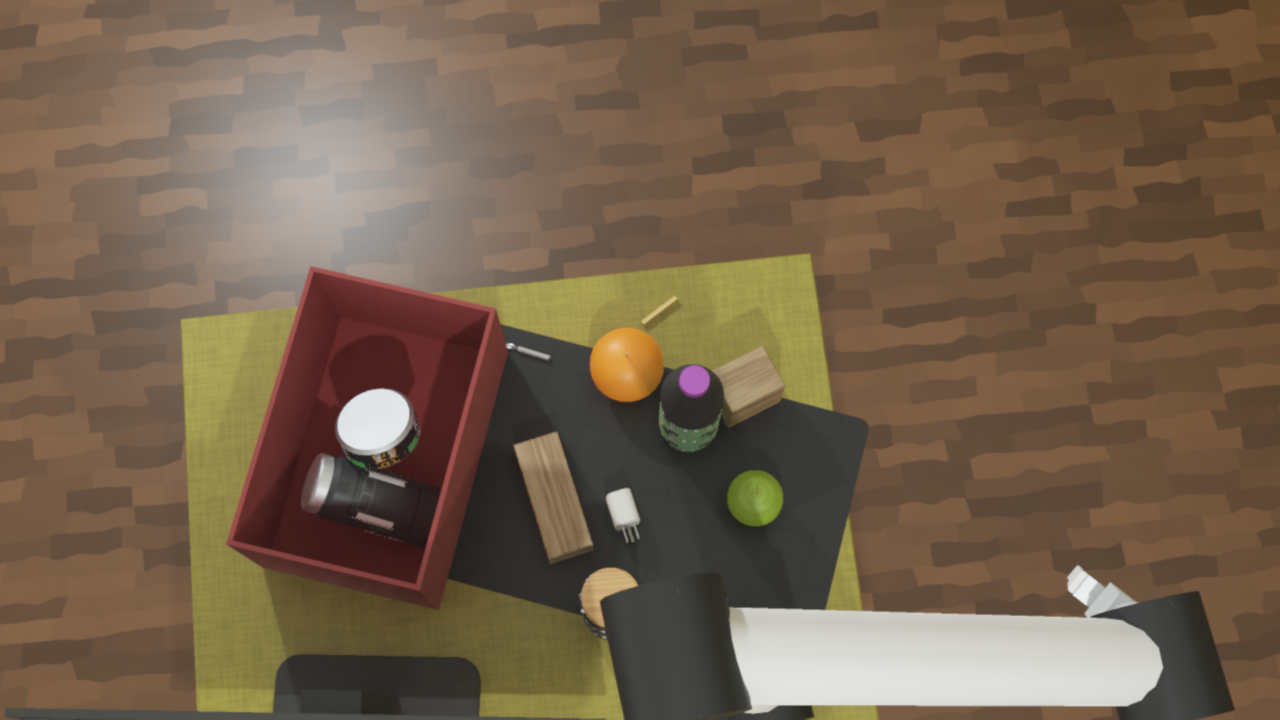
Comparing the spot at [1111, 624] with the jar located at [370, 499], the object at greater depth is the jar located at [370, 499].
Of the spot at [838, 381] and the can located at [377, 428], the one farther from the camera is the spot at [838, 381].
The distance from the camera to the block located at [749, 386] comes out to 1.80 metres.
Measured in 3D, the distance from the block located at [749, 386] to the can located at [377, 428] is 0.40 metres.
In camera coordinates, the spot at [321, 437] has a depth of 1.85 metres.
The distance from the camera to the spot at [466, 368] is 1.87 metres.
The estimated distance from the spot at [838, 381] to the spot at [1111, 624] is 1.36 metres.
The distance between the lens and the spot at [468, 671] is 1.78 metres.
